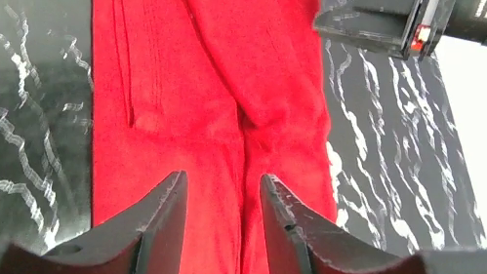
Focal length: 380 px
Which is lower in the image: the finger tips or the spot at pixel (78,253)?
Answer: The spot at pixel (78,253).
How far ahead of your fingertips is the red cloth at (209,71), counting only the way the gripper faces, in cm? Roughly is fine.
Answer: 17 centimeters forward.
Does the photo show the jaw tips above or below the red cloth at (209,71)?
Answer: Below.
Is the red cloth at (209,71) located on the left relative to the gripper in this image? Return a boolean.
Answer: True
